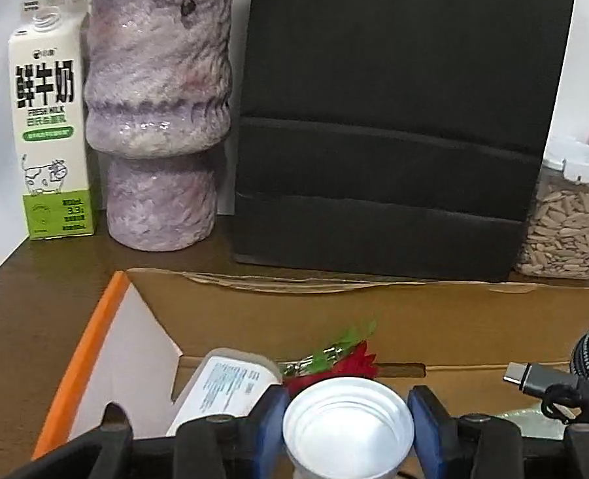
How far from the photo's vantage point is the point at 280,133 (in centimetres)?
38.8

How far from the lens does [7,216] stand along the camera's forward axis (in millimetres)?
562

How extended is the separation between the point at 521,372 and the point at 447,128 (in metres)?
0.269

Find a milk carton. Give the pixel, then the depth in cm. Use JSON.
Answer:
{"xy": [51, 121], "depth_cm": 40.5}

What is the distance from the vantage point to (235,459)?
96mm

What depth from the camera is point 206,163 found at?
44.5 cm

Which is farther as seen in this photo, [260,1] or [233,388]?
[260,1]

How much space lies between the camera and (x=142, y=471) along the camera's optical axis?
91mm

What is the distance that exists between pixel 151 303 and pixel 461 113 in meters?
0.274

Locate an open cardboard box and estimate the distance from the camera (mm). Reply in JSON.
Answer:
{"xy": [355, 298], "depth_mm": 287}

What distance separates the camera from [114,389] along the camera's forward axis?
220mm

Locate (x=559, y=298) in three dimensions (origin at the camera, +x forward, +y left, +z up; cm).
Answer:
(29.0, -17.6, -3.8)

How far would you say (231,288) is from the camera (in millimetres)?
284

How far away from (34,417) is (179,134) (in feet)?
0.784

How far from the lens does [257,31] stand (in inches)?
13.94

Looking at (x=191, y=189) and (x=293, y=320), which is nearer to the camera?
(x=293, y=320)

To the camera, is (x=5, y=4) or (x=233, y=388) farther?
(x=5, y=4)

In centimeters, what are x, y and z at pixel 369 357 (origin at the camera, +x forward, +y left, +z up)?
(27.2, -4.3, -6.8)

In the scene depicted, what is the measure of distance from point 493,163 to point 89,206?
37.4 cm
